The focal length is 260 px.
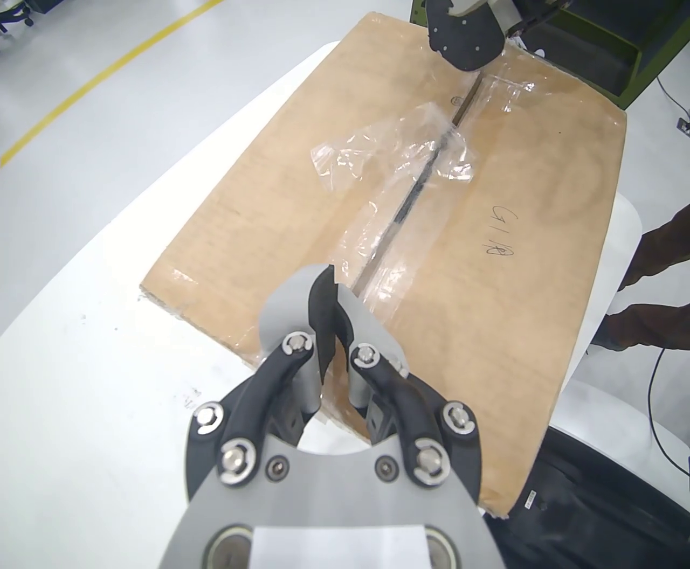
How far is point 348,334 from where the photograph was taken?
0.340 ft

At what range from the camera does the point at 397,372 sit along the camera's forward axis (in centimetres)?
8.4

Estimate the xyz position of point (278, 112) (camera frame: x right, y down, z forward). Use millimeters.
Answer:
(-44, -133, 191)

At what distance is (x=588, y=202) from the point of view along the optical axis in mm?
163

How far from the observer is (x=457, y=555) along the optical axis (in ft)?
0.152

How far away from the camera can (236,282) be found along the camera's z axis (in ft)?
0.511

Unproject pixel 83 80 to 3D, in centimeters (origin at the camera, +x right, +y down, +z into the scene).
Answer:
(-156.0, -128.3, 140.1)

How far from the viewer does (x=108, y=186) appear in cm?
114.7

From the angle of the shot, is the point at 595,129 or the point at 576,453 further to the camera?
the point at 576,453

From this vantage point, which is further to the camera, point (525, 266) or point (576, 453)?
point (576, 453)

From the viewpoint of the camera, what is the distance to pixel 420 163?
17.1 cm

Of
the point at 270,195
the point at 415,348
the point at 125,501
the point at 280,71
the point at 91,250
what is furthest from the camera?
the point at 280,71

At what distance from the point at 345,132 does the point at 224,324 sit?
0.511ft

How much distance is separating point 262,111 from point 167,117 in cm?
130.5

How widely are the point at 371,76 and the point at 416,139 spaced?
7.3cm

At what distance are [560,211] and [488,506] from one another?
0.586ft

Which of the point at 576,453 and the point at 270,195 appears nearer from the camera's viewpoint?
the point at 270,195

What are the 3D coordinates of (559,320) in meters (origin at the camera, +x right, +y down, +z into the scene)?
(0.128, 0.019, 0.141)

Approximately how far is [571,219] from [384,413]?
0.182 m

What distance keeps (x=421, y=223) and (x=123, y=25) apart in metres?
2.748

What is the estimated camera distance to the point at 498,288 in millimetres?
146

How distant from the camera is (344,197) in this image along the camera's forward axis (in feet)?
0.551

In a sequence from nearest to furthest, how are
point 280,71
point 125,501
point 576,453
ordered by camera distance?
point 125,501
point 576,453
point 280,71
